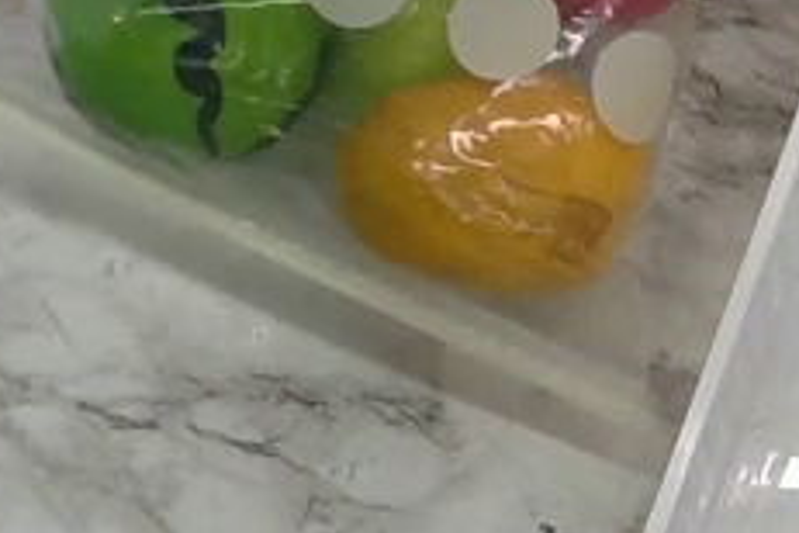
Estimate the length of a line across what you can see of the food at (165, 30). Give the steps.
True span: about 7.9 cm
Endpoints: (50, 21), (323, 44)
Span in the image = sqrt((323 - 50)^2 + (44 - 21)^2) = 274 px
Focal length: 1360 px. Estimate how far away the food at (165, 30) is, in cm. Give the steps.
Depth = focal length * true span / span in the image = 1360 * 7.9 / 274 = 39.2 cm
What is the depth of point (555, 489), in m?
0.43
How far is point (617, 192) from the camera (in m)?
0.38
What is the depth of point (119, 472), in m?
0.46
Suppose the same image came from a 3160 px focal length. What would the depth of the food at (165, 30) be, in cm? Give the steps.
Depth = focal length * true span / span in the image = 3160 * 7.9 / 274 = 91.1 cm
